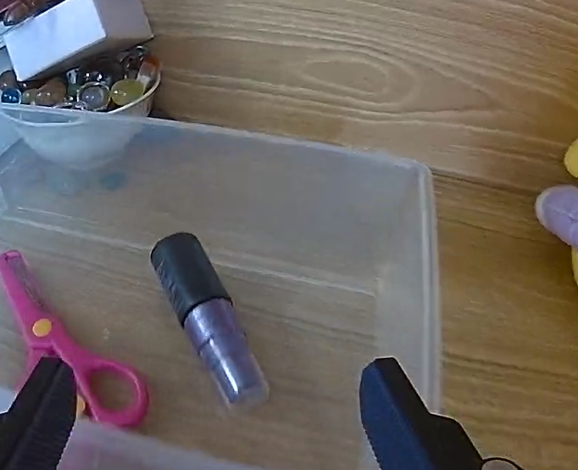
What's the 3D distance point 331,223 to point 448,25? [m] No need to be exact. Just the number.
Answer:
0.15
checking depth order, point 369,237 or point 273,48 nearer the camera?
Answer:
point 369,237
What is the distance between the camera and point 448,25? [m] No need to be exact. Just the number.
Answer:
0.30
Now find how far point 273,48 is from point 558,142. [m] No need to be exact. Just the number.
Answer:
0.21
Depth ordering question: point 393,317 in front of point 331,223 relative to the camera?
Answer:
yes
